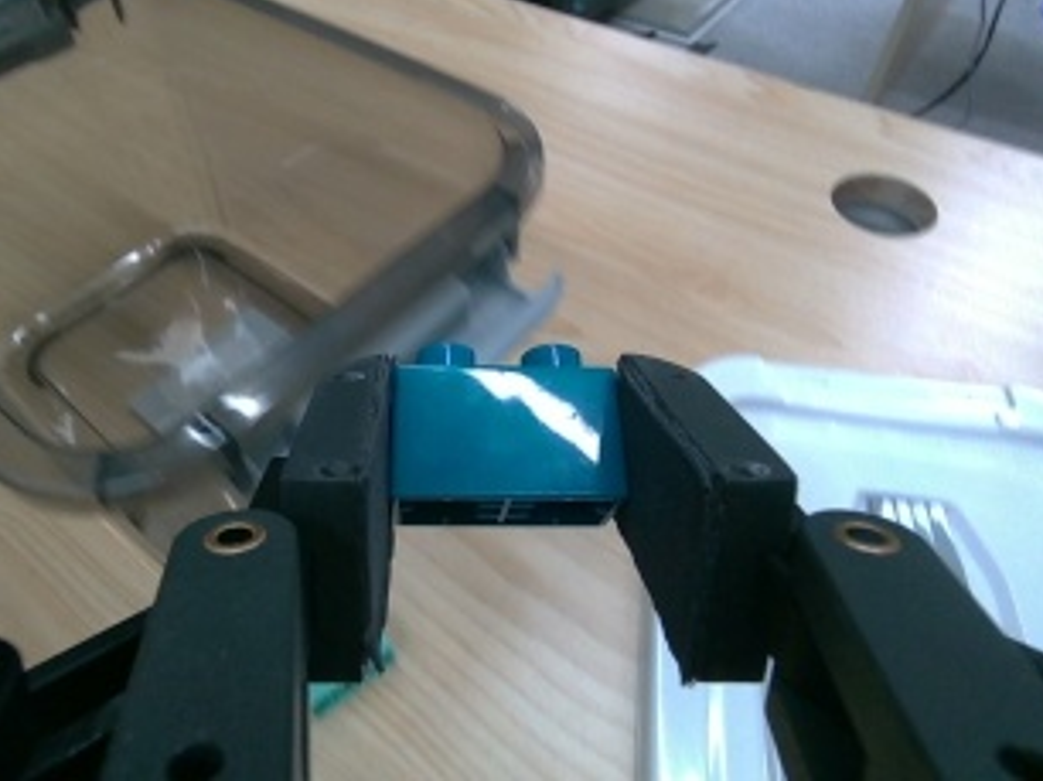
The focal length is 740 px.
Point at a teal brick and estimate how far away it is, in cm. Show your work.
Pixel: (506, 441)
Opposite edges: (507, 370), (507, 523)
Size in pixels = 523 - 370 = 153 px
Physical size ≈ 2.2 cm
Depth = focal length * physical size / size in pixels = 740 * 2.2 / 153 = 10.6 cm
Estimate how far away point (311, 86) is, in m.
0.265
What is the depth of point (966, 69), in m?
1.566
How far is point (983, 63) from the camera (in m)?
1.606
